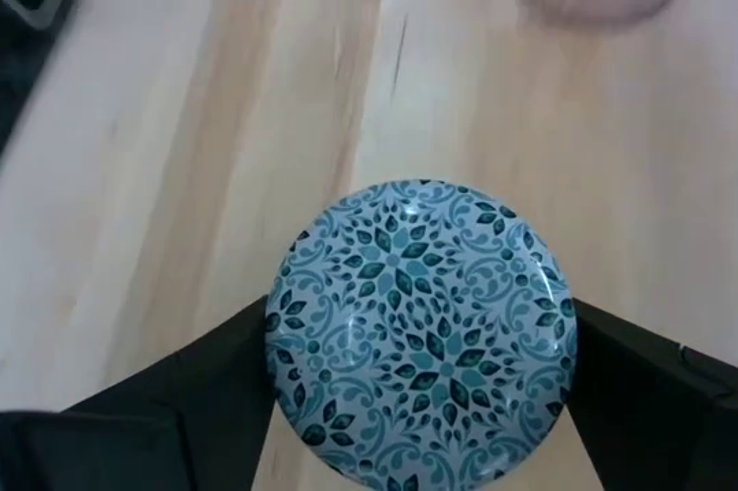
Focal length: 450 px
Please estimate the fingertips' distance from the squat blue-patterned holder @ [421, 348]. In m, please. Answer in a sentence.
The squat blue-patterned holder @ [421, 348] lies roughly 0.027 m from the fingertips.

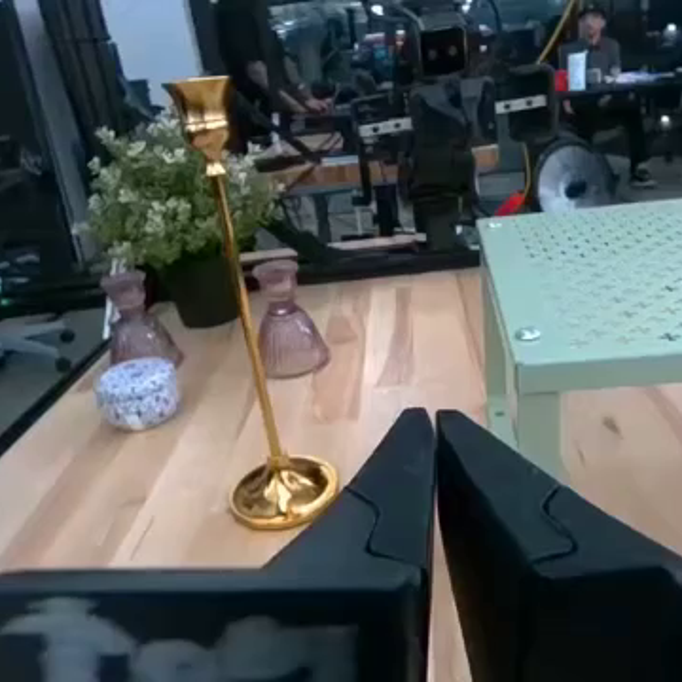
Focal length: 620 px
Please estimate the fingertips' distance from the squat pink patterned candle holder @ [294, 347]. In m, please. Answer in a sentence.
The squat pink patterned candle holder @ [294, 347] lies roughly 0.439 m from the fingertips.

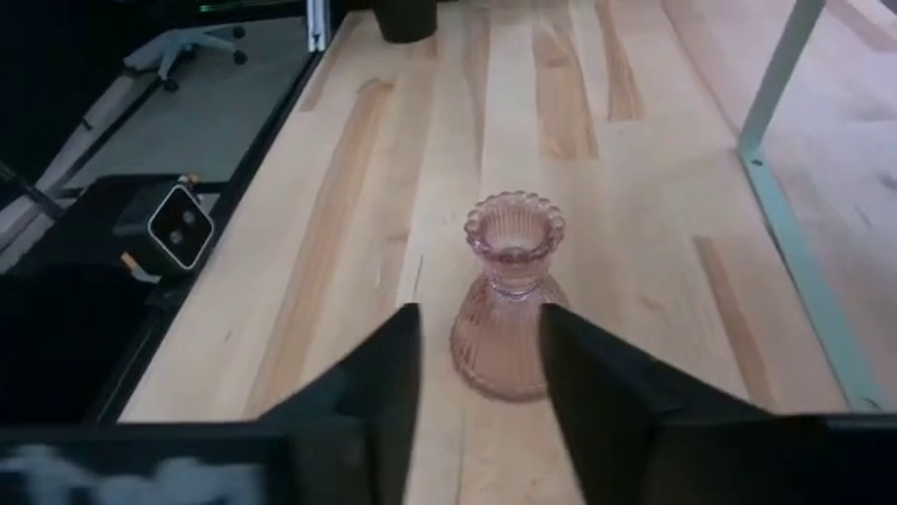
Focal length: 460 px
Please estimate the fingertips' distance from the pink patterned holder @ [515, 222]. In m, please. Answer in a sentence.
The pink patterned holder @ [515, 222] lies roughly 0.088 m from the fingertips.

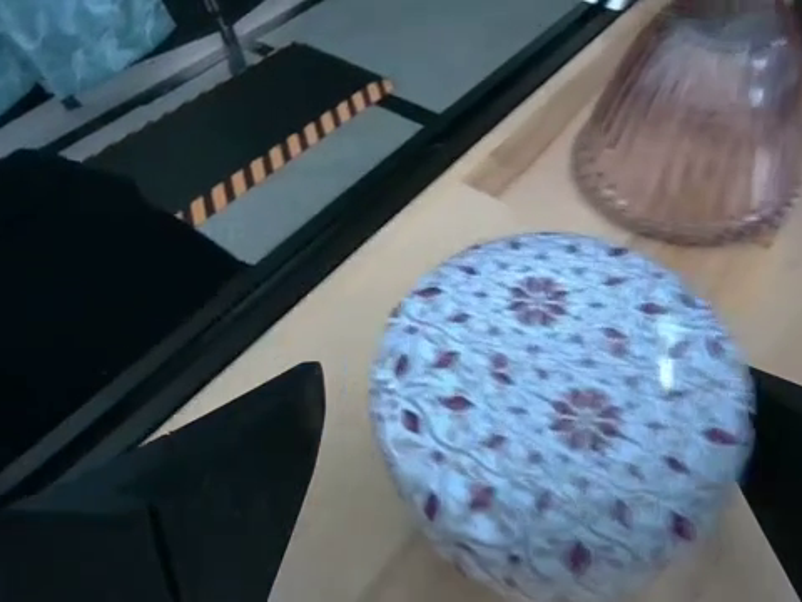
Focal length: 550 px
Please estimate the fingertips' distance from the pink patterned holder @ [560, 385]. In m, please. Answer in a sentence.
The pink patterned holder @ [560, 385] lies roughly 0.025 m from the fingertips.

